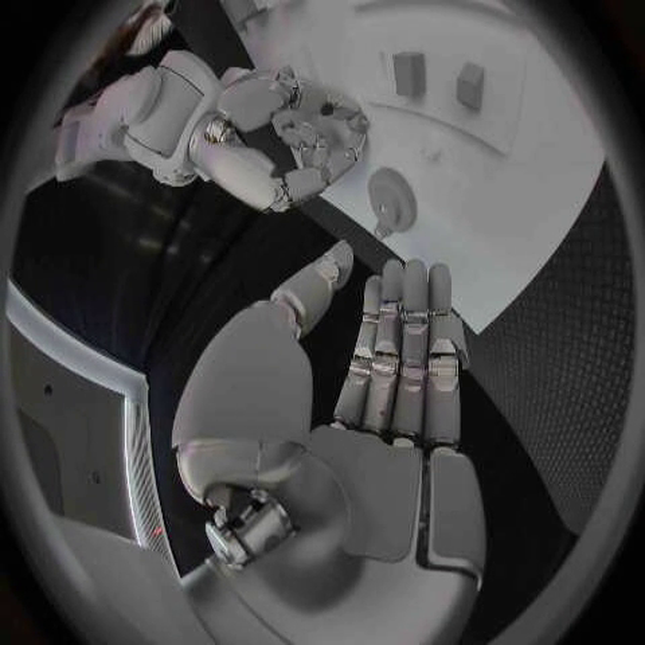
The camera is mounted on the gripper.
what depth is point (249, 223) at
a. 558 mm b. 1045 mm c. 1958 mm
b
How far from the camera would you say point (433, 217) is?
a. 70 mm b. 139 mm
b
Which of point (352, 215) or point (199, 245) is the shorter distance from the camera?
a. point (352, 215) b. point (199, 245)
a
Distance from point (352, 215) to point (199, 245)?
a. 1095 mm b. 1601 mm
a
